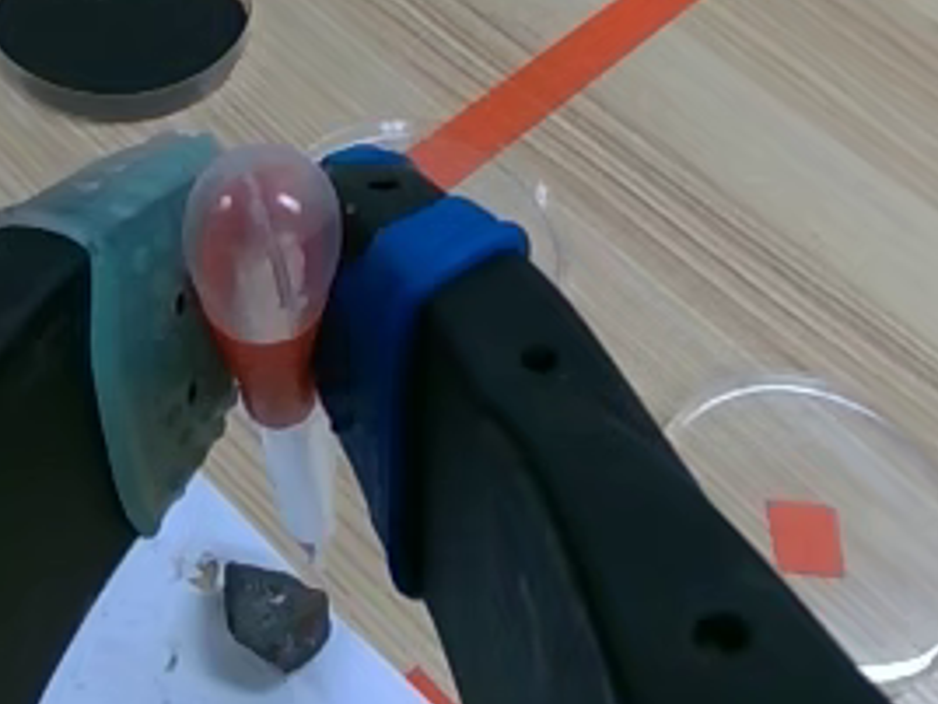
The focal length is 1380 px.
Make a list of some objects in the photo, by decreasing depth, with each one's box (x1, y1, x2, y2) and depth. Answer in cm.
1. clear petri dish: [312, 119, 567, 284], 43.8 cm
2. orange tape strip: [766, 501, 844, 578], 37.3 cm
3. dark grey rock: [220, 564, 332, 672], 32.8 cm
4. blue plastic object: [315, 147, 528, 595], 10.0 cm

